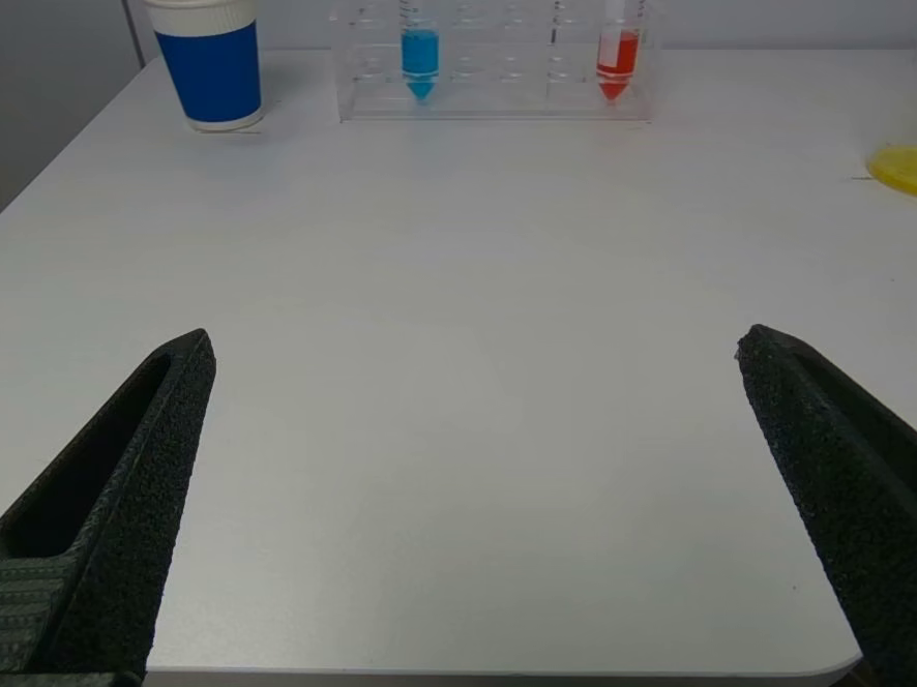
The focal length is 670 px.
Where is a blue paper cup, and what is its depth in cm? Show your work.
Pixel: (211, 105)
Opposite edges: (168, 66), (258, 60)
Apparent span = sqrt((258 - 168)^2 + (66 - 60)^2) = 90 px
Real span: about 6.4 cm
Distance from the camera = focal length * real span / apparent span = 670 * 6.4 / 90 = 47.6 cm
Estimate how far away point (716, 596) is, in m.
0.226
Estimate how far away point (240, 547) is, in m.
0.243
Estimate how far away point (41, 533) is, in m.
0.079
